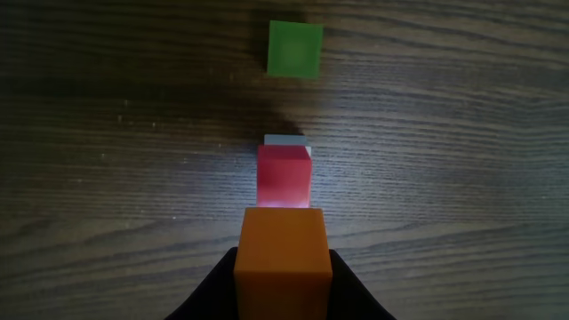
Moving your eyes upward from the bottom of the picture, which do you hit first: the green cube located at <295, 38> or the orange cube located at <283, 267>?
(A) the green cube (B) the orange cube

B

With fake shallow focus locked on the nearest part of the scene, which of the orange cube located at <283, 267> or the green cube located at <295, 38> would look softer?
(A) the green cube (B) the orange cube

A

